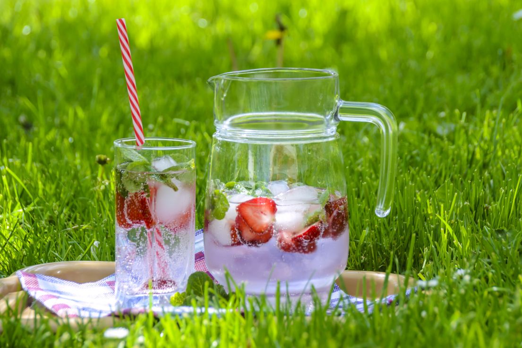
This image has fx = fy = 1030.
<question>The strawberry slice at column 301, row 239 — how long is it?
Options: 146 mm | 41 mm | 22 mm | 77 mm</question>
<answer>41 mm</answer>
<question>How long do you think the tall glass at column 153, row 219 is?
Options: 579 mm | 153 mm | 239 mm | 372 mm</question>
<answer>153 mm</answer>
<question>What's the actual width across the glass pitcher?
Options: 166 mm | 103 mm</question>
<answer>166 mm</answer>
<question>Distance of the red and white striped straw at column 130, row 82 from the lens?
Options: 1511 mm | 979 mm</question>
<answer>979 mm</answer>
<question>The ice cube at column 294, row 216 length?
Options: 43 mm | 20 mm | 91 mm</question>
<answer>43 mm</answer>
<question>Please check if the tall glass at column 153, row 219's width goes beyond 140 mm.
Options: Yes | No</question>
<answer>No</answer>
